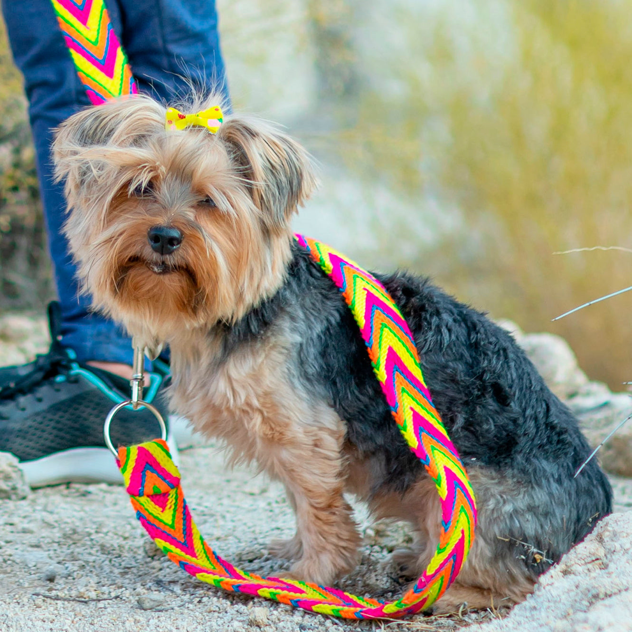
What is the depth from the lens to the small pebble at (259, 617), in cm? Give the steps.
Edge pixels: (260, 606), (260, 628)
True size parallel to the image plane ≈ 7.2 cm
Apparent size = 628 - 606 = 22 px
Focal length ≈ 710 px
Depth = focal length * true size / apparent size = 710 * 7.2 / 22 = 232.4 cm
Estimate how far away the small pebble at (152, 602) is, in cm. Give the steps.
Edge pixels: (137, 603), (165, 601)
True size parallel to the image plane ≈ 10.2 cm
Apparent size = sqrt((165 - 137)^2 + (603 - 601)^2) = 28 px
Depth = focal length * true size / apparent size = 710 * 10.2 / 28 = 258.6 cm
